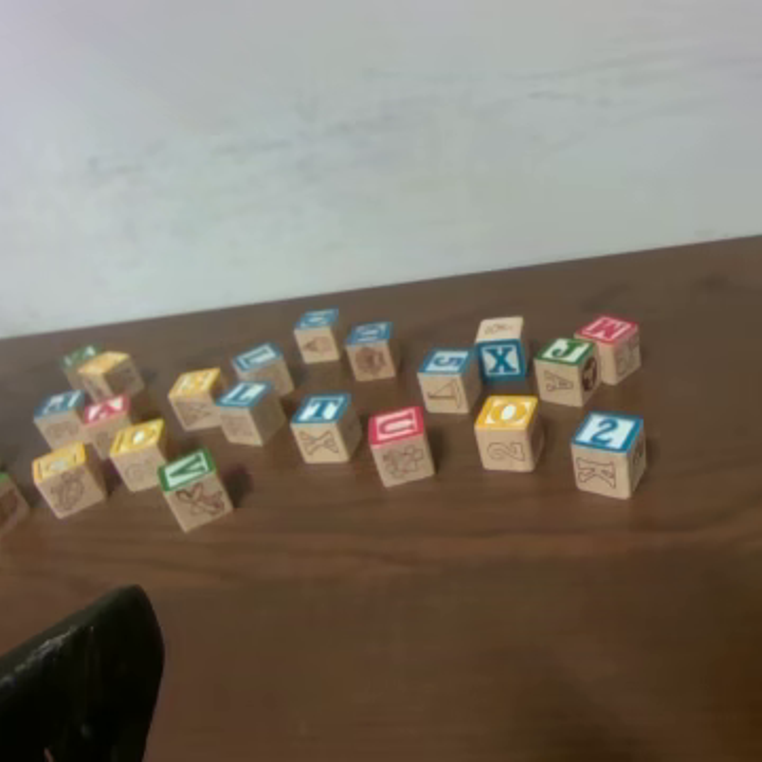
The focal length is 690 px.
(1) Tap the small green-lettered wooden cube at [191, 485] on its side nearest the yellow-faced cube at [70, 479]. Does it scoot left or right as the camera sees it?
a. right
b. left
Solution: a. right
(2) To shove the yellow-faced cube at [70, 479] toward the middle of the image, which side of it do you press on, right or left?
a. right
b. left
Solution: b. left
